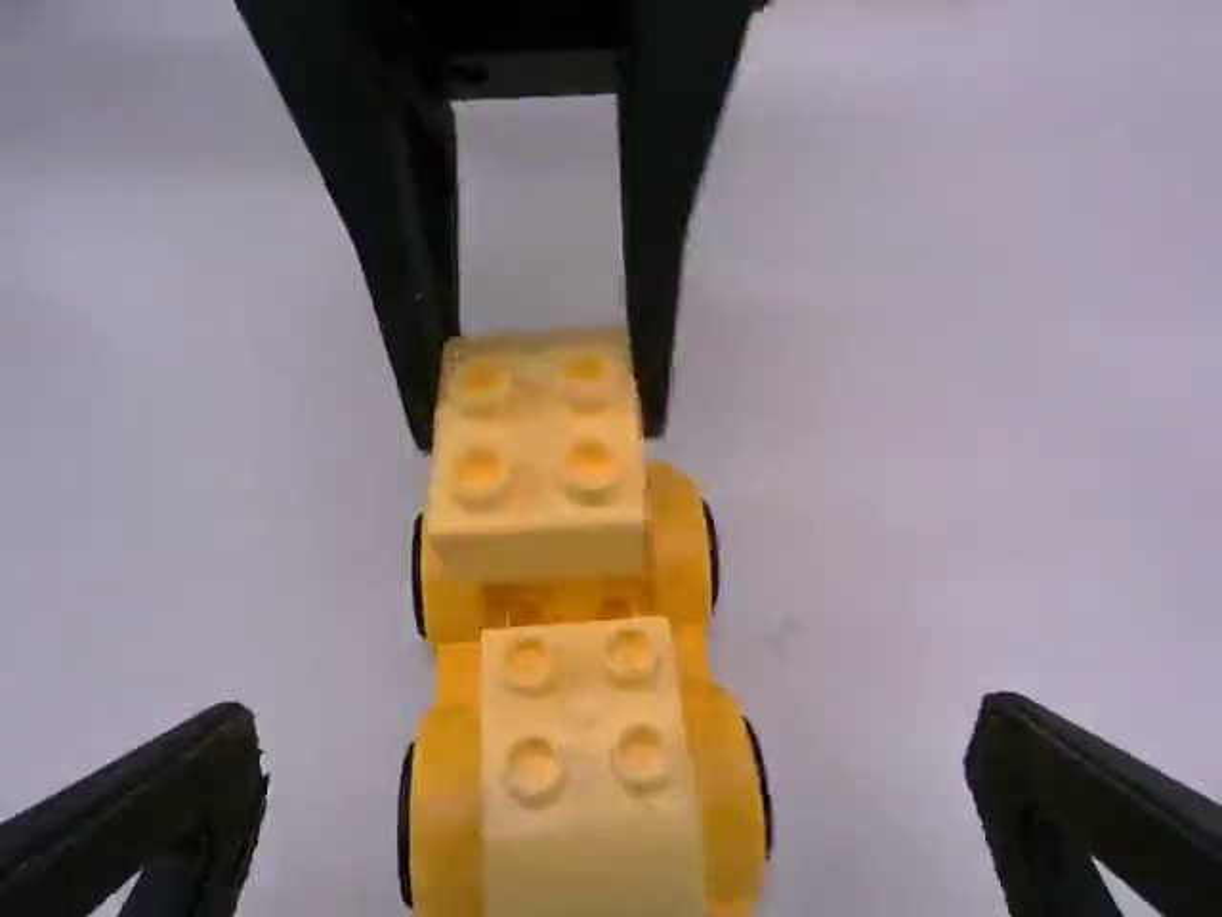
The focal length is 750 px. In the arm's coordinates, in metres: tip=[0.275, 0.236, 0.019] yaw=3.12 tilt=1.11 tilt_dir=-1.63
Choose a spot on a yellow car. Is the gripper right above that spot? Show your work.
Yellow car: at (445, 801)
Going straight down, the gripper lands at: (609, 789)
Offset right in the image ~ -0.025 m
Offset up in the image ~ -0.002 m
Image right, in the arm's axes = (cos(yaw), sin(yaw)) = (cos(3.12), sin(3.12)) = (-1.000, 0.022)
Image up, in the arm's axes = (-sin(yaw), cos(yaw)) = (-0.022, -1.000)
Move = offset right * image right + offset up * image up = -0.025 * (-1.000, 0.022) + (-0.002) * (-0.022, -1.000) = (0.025, 0.001) m
Target = tip + move = (0.275, 0.236) + (0.025, 0.001) = (0.300, 0.237) m
Length of the move = sqrt(0.025**2 + 0.001**2) = 0.025 m
Lined up (within 0.02 m)? 0.025 >= 0.02, so no
